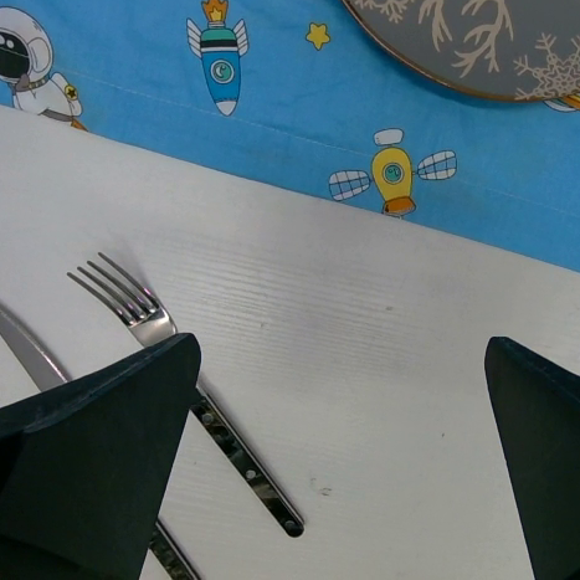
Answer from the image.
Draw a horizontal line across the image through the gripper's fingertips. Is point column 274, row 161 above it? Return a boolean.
True

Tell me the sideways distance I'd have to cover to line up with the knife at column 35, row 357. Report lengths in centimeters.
Left 18.3 cm

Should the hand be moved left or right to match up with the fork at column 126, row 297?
Left

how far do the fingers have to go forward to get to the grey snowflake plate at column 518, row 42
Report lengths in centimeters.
About 16.9 cm

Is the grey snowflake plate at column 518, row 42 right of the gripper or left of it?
Right

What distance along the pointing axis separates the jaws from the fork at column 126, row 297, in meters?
About 0.087 m

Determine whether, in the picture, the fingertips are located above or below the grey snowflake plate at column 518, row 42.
Below

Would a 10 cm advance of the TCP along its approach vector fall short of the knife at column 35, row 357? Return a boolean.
False

